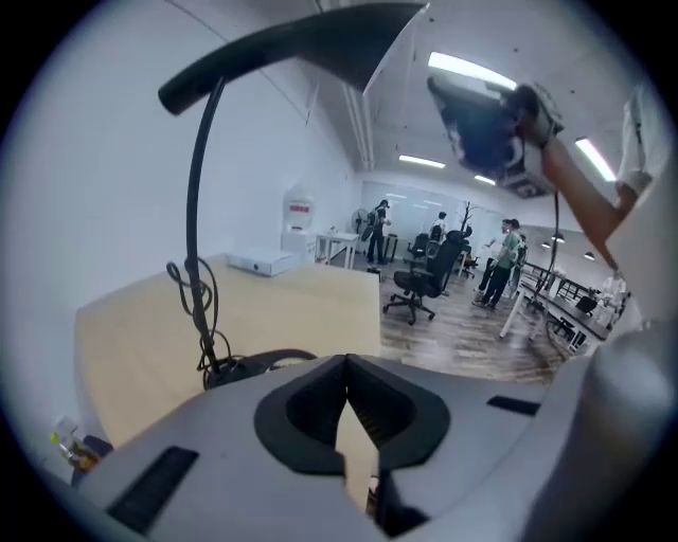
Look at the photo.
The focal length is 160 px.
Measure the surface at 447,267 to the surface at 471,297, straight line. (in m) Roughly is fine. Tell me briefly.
About 1.8 m.
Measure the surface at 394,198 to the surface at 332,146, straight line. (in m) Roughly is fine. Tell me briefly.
About 3.0 m.
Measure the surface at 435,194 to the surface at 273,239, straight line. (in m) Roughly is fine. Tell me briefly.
About 5.1 m.
